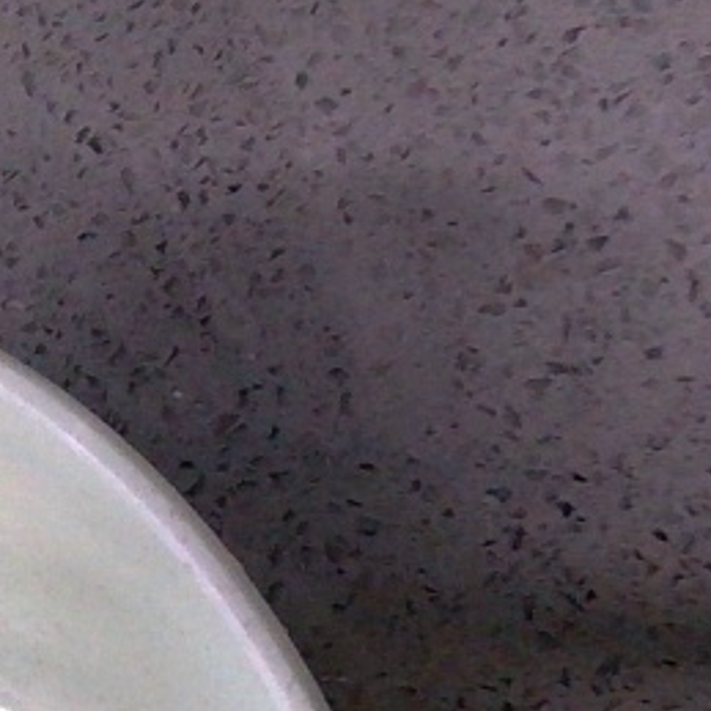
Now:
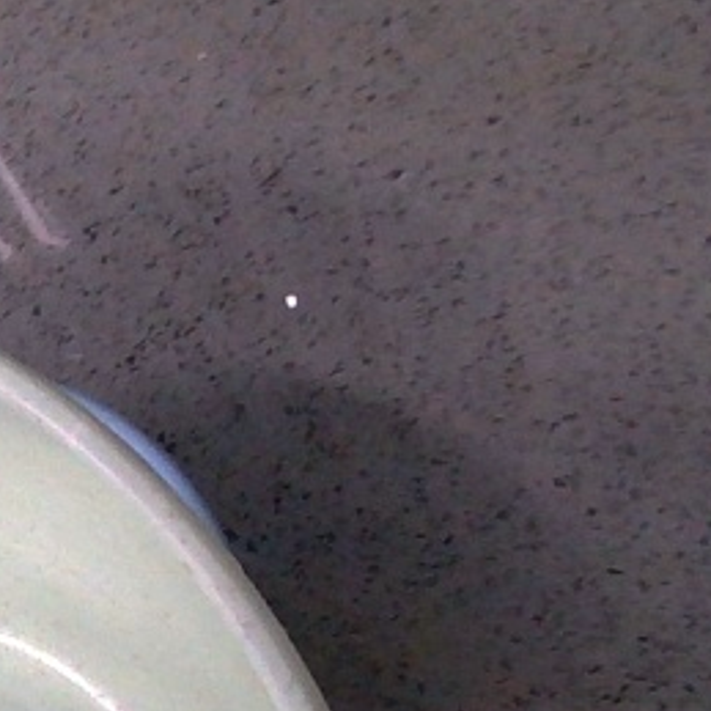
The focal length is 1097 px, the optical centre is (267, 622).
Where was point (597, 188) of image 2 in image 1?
out of view
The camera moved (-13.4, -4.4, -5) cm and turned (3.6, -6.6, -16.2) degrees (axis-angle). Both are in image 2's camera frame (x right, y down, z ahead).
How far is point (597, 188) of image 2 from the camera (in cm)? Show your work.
Same point in image 1: out of view, so can't triangulate
Depth ≈ 24.4 cm
